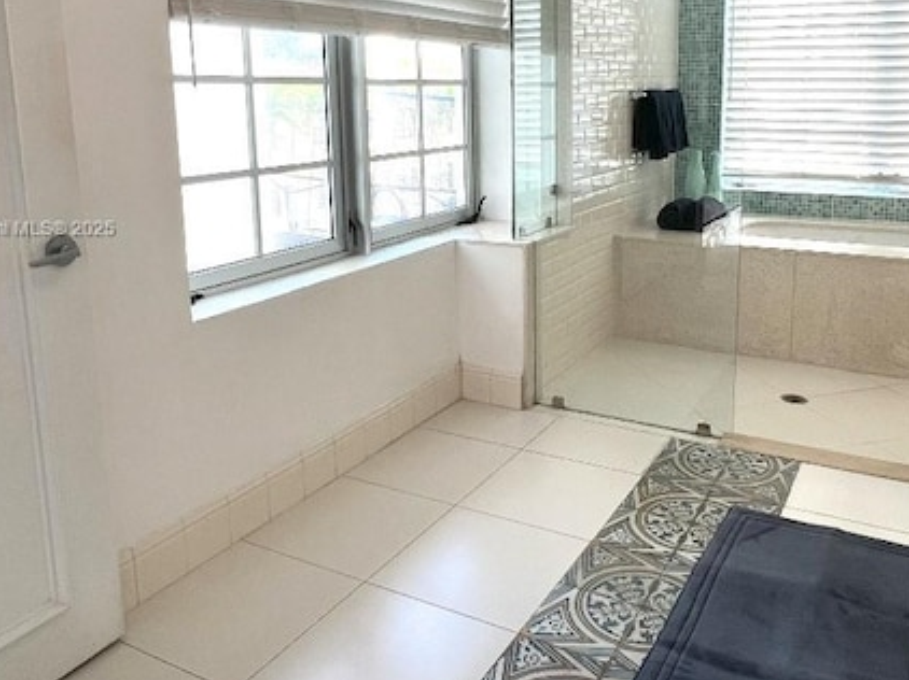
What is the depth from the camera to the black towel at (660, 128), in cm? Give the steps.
Edges: (660, 89), (660, 160)
Real size across the view ≈ 29.7 cm
Size in pixels = 160 − 89 = 71 px
Focal length ≈ 830 px
Depth = focal length × real size ÷ size in pixels = 830 × 29.7 ÷ 71 = 347.2 cm
